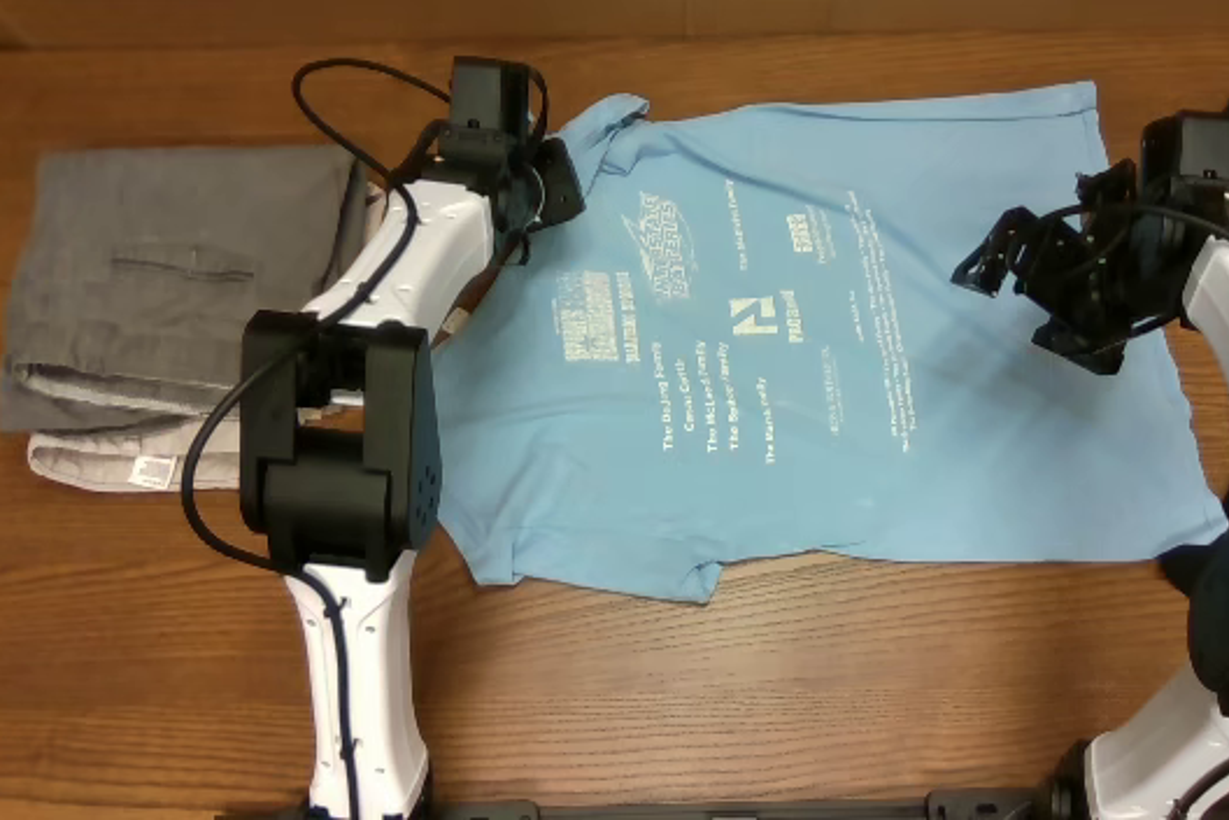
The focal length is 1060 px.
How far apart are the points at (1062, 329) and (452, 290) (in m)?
0.446
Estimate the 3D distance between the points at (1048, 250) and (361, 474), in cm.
50.8
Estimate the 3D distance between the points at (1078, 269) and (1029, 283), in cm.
3.4
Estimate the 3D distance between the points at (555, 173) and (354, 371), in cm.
36.5
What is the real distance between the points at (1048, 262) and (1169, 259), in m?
0.144
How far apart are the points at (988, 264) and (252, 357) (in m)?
0.513
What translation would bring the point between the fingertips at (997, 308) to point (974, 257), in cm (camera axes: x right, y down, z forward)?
-3.1, -3.6, -4.3
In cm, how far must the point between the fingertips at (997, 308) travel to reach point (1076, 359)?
7.7
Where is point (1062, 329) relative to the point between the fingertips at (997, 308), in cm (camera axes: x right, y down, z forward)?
2.3, 2.3, -8.5
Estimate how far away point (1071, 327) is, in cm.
77.9
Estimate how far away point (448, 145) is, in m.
0.772
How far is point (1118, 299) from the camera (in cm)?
72.7
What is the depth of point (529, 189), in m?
0.841
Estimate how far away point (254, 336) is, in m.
0.544
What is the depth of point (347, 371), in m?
0.578
